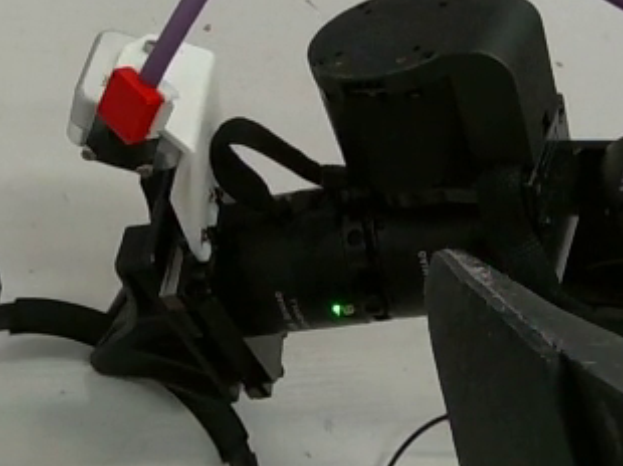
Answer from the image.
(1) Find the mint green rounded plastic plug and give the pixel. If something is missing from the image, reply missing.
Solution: missing
(2) Does the red plug surpass 8 mm in width? If something is missing from the image, reply missing.
Solution: yep
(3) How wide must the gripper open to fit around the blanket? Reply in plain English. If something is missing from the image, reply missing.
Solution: missing
